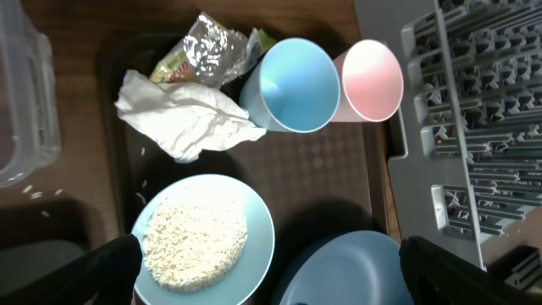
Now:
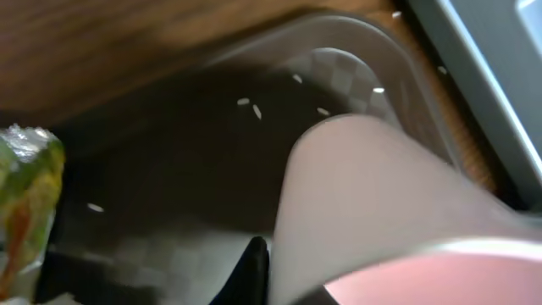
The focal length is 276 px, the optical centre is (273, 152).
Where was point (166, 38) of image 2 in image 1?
[282, 24]
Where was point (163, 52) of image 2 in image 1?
[279, 29]
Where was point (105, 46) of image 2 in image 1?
[259, 16]
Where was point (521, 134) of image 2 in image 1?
[400, 114]
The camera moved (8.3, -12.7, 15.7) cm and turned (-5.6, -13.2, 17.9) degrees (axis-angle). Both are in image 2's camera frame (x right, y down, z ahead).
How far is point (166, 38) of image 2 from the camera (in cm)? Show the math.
Match in image 1: (282, 24)
Lens distortion: small
With the camera's turn undone = (282, 24) rotated by (5.6, 13.2, -17.9) degrees = (301, -19)
Disparity in x = 301 - 166 = 135 px
Pixels from centre = 301 - 273 = 28 px
Depth = (focal length × move right - pixels from centre × move ahead) / disparity = (276 × 8.3 - 28 × 15.7) / 135 = (2290.8 - 439.6) / 135 = 1851.2 / 135 = 13.7 cm
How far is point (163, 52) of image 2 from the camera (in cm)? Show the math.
Match in image 1: (279, 29)
Lens distortion: small
With the camera's turn undone = (279, 29) rotated by (5.6, 13.2, -17.9) degrees = (299, -13)
Disparity in x = 299 - 163 = 136 px
Pixels from centre = 299 - 273 = 26 px
Depth = (focal length × move right - pixels from centre × move ahead) / disparity = (276 × 8.3 - 26 × 15.7) / 136 = (2290.8 - 408.2) / 136 = 1882.6 / 136 = 13.8 cm
